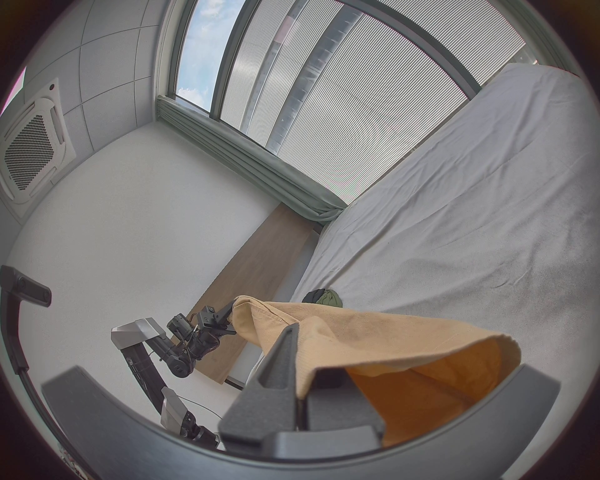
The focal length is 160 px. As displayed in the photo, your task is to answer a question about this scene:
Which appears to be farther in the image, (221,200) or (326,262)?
(221,200)

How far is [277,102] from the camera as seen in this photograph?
104.7 cm

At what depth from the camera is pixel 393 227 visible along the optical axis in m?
0.581

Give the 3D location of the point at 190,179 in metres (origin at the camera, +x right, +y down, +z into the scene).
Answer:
(-0.999, -0.553, 1.254)

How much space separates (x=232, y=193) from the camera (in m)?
1.383

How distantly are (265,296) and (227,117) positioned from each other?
168.6cm

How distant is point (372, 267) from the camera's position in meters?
0.544

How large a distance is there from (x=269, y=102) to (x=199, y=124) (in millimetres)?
767

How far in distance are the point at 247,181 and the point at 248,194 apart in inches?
7.03

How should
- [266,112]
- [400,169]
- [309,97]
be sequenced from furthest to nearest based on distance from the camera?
[266,112], [309,97], [400,169]

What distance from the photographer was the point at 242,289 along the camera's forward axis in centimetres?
101.7

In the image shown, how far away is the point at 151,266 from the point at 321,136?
154.5cm

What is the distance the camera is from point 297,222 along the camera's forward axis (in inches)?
58.50

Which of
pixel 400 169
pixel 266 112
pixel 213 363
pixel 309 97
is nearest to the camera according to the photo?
pixel 213 363

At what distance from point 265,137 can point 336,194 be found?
0.828m

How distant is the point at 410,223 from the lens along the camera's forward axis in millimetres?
497

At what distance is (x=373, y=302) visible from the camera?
0.434 metres

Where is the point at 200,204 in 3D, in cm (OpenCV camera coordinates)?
(-83.0, -29.8, 119.9)

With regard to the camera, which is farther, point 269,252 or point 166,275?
point 269,252

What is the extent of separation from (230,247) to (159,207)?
0.687 m

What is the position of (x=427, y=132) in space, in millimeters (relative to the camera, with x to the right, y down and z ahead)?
(863, -728, 786)

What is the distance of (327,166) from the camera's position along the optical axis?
1.277m

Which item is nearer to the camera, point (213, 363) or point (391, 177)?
point (213, 363)
